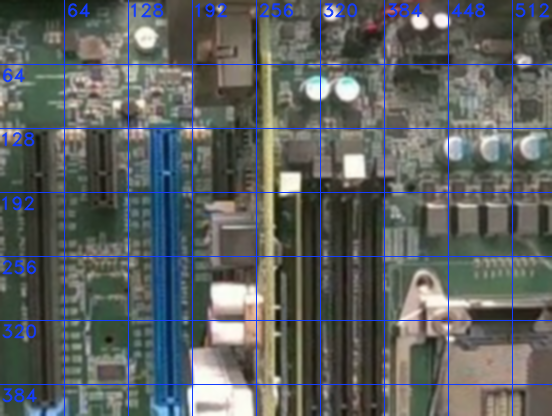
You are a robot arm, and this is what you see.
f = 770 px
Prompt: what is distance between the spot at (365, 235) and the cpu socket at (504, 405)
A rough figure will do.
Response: 78 millimeters.

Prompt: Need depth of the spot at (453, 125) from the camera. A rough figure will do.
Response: 271 millimeters.

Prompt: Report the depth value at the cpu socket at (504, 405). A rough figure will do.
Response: 273 millimeters.

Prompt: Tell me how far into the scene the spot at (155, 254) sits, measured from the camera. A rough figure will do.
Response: 250 millimeters.

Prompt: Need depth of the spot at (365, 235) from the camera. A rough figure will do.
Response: 262 millimeters.

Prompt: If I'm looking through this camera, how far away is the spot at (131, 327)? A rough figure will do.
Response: 253 millimeters.

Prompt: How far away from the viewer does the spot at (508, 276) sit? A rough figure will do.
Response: 274 millimeters.

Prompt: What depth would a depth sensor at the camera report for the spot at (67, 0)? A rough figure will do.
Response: 249 millimeters.

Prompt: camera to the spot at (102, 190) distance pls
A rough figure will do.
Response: 242 millimeters.

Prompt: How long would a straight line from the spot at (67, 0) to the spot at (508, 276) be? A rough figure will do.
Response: 175 millimeters.

